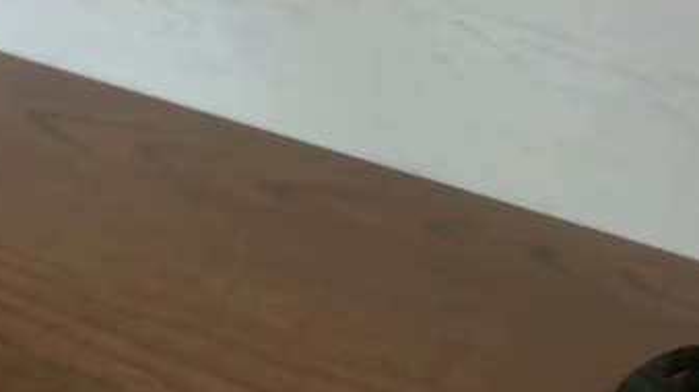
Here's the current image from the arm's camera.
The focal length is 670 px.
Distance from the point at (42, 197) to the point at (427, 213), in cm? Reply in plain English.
Somewhere around 28.8 centimeters.
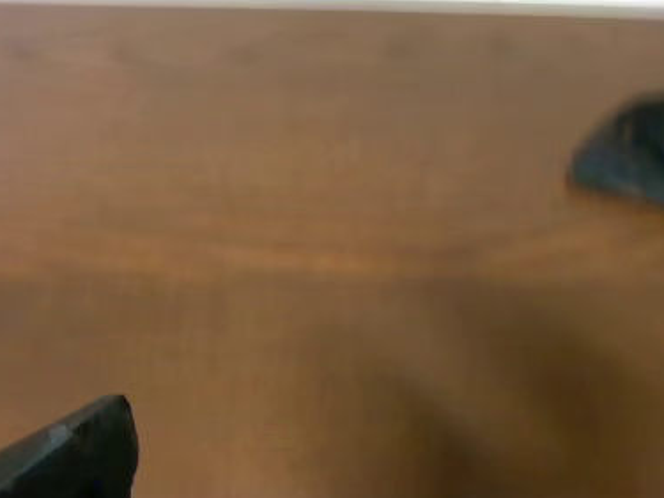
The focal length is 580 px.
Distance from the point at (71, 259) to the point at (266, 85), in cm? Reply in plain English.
Somewhere around 20.2 centimeters.
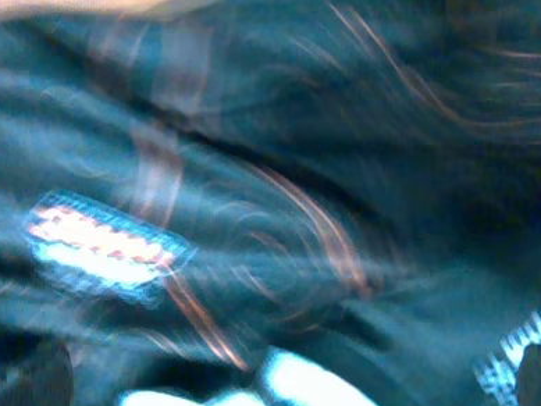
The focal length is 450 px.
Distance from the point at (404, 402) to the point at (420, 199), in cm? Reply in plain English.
Somewhere around 9.9 centimeters.
